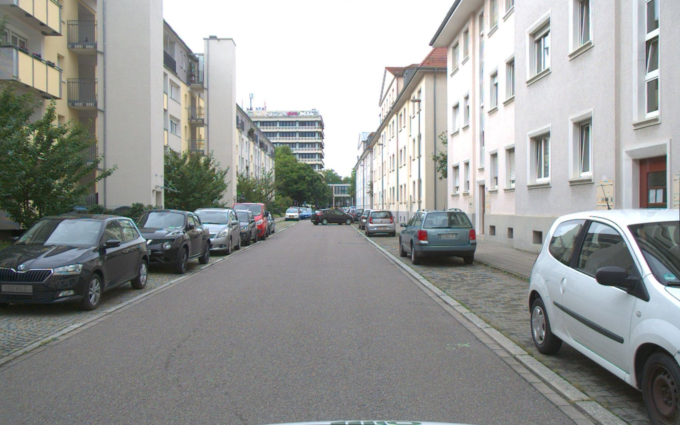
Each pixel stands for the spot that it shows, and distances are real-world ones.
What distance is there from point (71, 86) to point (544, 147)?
23.1 m

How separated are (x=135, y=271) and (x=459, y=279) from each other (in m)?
6.78

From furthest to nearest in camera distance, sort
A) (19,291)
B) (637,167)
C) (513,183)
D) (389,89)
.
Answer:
(389,89)
(513,183)
(637,167)
(19,291)

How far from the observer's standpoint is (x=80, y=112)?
29.2 m

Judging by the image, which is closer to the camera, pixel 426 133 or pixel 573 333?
pixel 573 333

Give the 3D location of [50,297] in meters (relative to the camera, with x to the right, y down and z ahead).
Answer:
(-4.48, 1.28, 8.67)

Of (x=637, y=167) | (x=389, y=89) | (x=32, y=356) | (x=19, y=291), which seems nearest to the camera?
(x=32, y=356)

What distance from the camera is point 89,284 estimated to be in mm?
9038

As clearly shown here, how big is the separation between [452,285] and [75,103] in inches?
932

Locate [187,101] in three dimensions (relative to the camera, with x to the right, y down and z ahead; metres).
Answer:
(-14.46, -9.36, 52.34)

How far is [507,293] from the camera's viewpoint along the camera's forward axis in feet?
34.1

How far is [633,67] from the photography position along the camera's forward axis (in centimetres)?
1198

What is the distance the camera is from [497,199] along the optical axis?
22.8 m

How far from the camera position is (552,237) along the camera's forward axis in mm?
6264

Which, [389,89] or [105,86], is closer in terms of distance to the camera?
[105,86]

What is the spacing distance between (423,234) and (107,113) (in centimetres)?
1961

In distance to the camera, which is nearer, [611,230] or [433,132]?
[611,230]

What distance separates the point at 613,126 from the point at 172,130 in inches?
1634

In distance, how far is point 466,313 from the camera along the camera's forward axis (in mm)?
8449

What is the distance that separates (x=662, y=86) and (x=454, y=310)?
6.21 metres

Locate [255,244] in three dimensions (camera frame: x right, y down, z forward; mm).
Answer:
(-4337, 1607, 27492)

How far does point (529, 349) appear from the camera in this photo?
625 cm

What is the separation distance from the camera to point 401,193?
172ft
